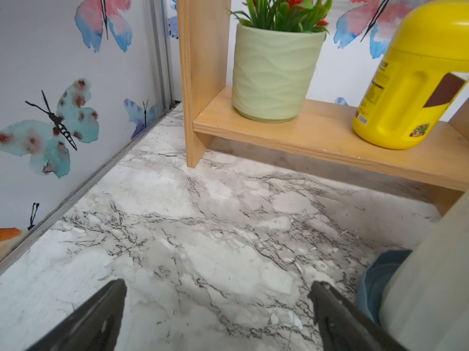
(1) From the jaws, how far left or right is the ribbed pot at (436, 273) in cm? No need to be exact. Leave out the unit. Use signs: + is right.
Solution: 13
